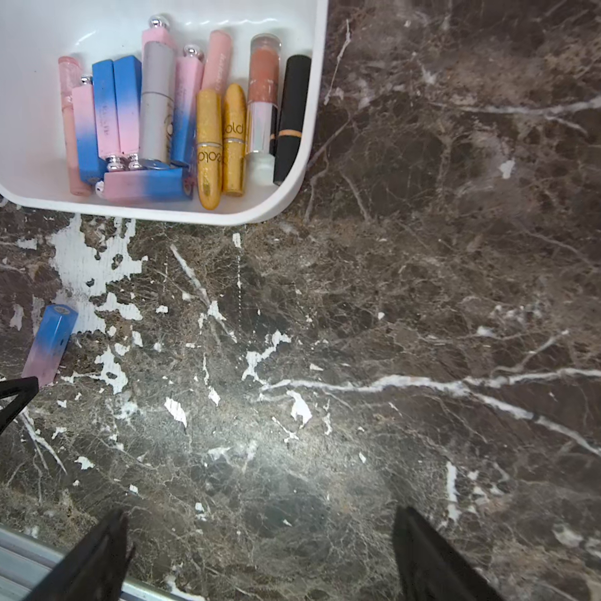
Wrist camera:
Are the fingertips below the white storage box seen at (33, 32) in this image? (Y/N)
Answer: Y.
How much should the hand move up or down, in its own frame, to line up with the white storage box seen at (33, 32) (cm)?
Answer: Go 14.7 centimeters up.
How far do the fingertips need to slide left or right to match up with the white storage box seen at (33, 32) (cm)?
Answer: Best guess: 18.3 centimeters left.
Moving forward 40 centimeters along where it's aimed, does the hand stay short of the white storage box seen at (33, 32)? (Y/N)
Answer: N
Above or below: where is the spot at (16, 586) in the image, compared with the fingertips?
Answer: In the image, the spot at (16, 586) is below the fingertips.
